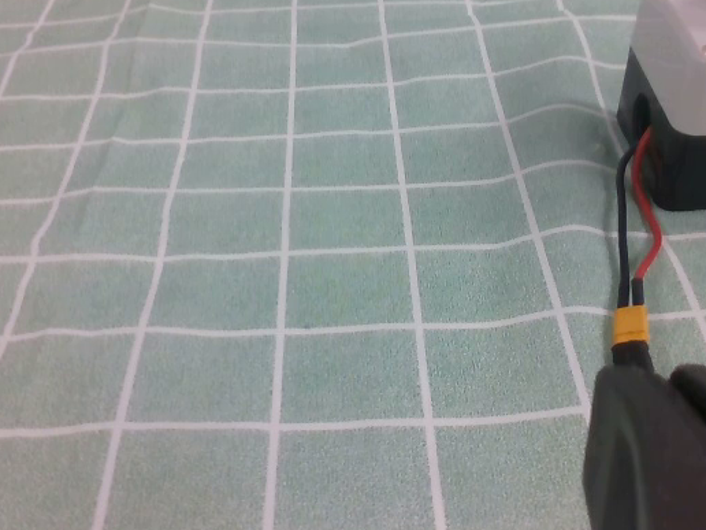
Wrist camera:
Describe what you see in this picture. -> A green cloth with a white grid pattern covers the surface, with part of a grey and black object at the right edge, red and black wires running to a yellow connector, and dark gripper fingers in the lower right corner.
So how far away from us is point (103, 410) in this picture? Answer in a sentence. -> It's roughly 292 millimeters from the lens.
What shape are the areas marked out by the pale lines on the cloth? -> They are roughly square.
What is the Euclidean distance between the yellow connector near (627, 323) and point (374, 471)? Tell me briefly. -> 98 millimeters
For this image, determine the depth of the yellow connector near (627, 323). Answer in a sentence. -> It's 281 millimeters away.
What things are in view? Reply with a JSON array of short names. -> ["green checked cloth", "grey and black object", "red wire", "black wire", "yellow connector", "dark gripper fingers"]
